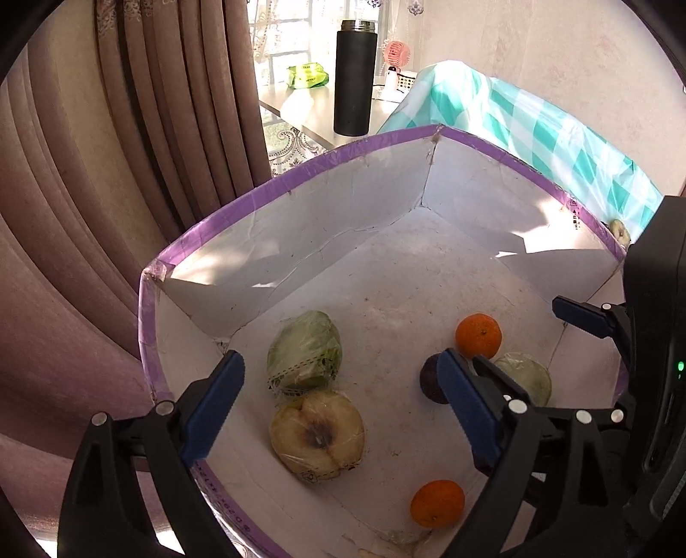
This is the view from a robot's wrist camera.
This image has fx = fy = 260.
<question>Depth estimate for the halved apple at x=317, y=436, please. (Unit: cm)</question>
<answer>14.9 cm</answer>
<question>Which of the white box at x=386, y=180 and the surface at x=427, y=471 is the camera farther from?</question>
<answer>The white box at x=386, y=180</answer>
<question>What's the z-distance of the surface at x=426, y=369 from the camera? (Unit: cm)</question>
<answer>19.3 cm</answer>
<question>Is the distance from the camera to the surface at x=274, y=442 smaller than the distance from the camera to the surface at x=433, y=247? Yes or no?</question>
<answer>Yes</answer>
